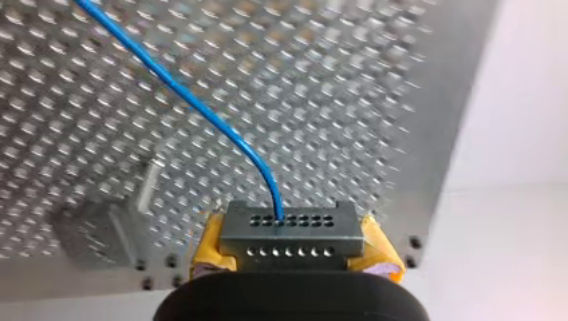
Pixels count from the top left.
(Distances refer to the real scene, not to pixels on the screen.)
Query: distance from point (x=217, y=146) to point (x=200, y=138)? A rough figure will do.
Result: 15 millimetres
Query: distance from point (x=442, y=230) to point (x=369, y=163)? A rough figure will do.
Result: 185 millimetres
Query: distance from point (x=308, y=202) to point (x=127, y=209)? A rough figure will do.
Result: 159 millimetres
